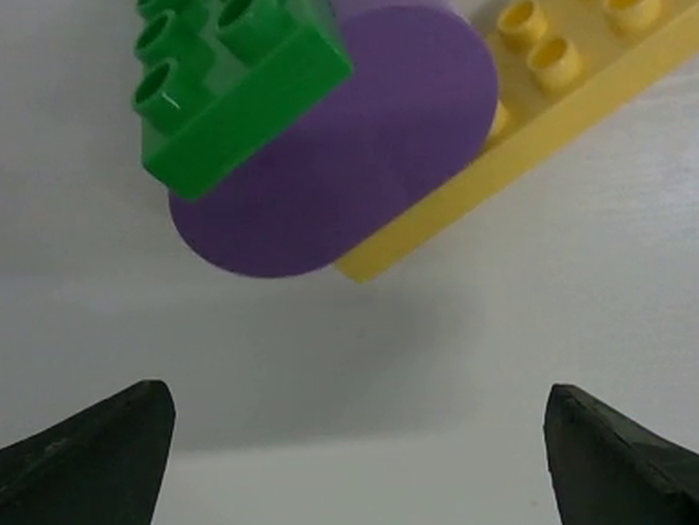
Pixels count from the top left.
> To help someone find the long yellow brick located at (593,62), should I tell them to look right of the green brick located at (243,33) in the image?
Yes
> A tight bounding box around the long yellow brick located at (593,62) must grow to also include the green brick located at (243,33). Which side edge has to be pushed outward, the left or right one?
Left
